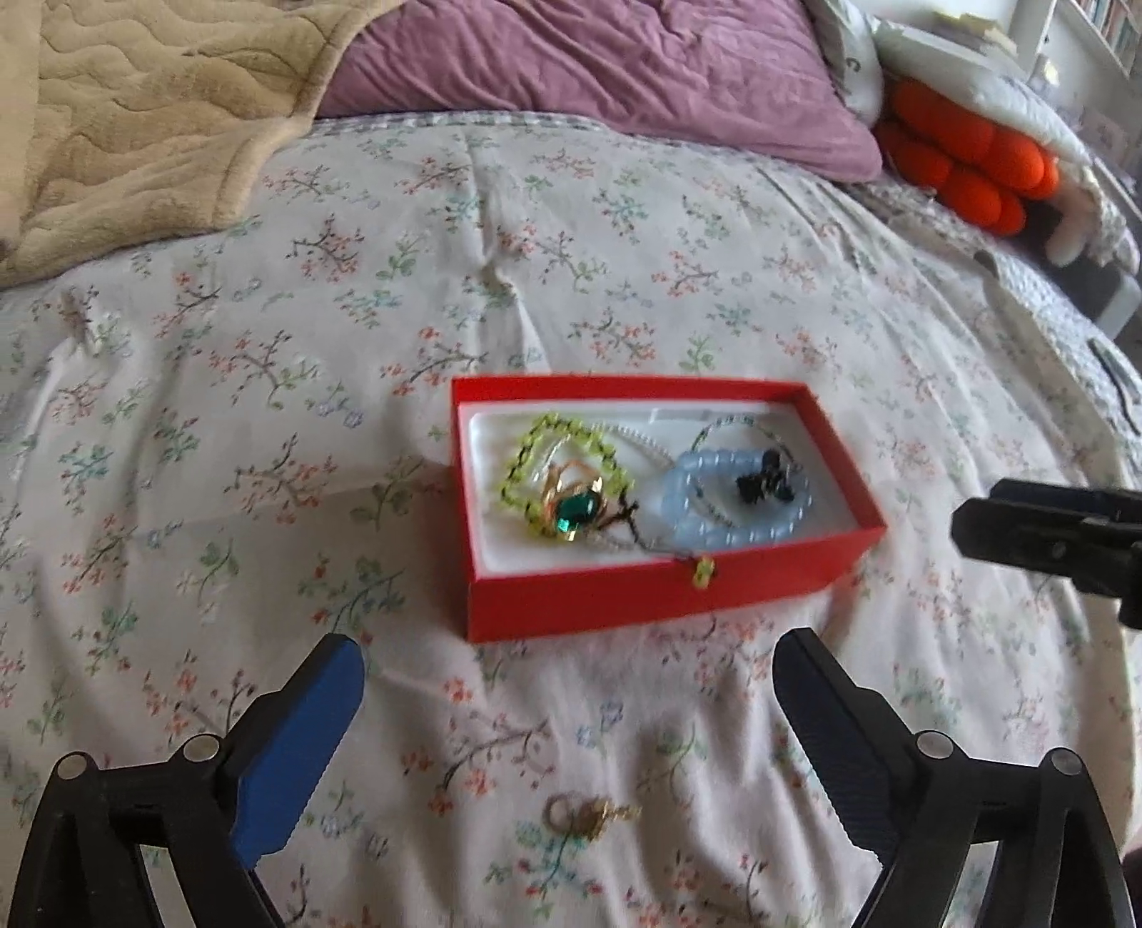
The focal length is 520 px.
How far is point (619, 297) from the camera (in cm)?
35.0
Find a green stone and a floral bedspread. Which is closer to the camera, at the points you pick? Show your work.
Green stone: pixel (577, 510), depth ≈ 18.4 cm
Floral bedspread: pixel (228, 478), depth ≈ 21.9 cm
Compare the depths: 18.4 < 21.9
Answer: green stone
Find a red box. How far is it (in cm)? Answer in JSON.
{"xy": [624, 594], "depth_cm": 18.5}
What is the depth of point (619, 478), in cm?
21.4
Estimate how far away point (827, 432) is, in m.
0.239
